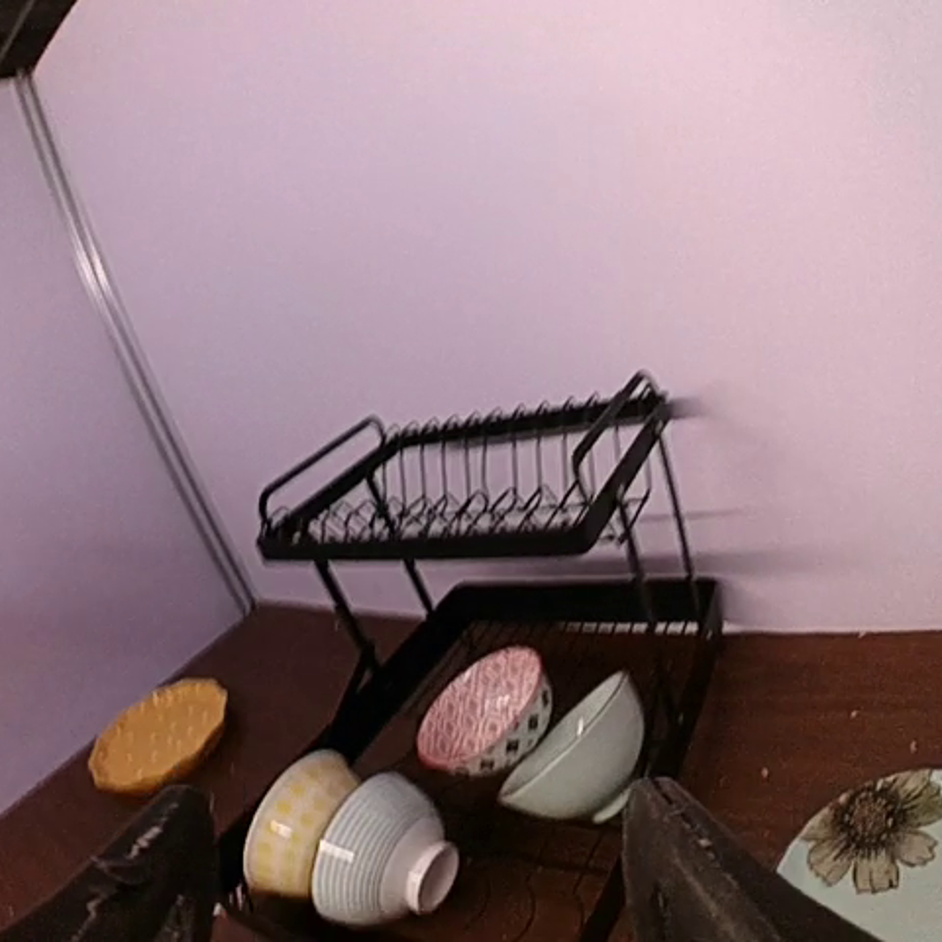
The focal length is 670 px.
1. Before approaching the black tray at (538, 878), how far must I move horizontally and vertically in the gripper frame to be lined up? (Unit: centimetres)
Right: 8.4 centimetres, down: 31.6 centimetres
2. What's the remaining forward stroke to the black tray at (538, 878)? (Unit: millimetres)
~178 millimetres
